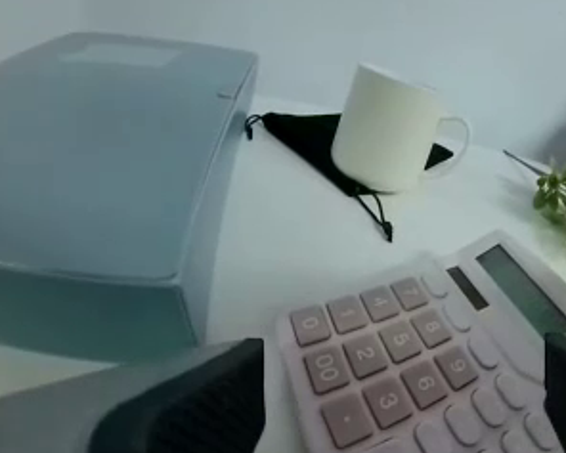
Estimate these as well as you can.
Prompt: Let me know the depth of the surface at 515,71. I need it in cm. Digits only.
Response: 34.8

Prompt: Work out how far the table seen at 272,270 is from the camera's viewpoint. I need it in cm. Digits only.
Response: 17.8

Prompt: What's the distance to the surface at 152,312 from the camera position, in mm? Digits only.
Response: 101

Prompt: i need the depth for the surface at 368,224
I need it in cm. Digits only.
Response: 21.6

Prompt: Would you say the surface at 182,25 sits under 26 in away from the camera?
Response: Yes

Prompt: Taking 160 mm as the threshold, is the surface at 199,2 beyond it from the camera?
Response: Yes

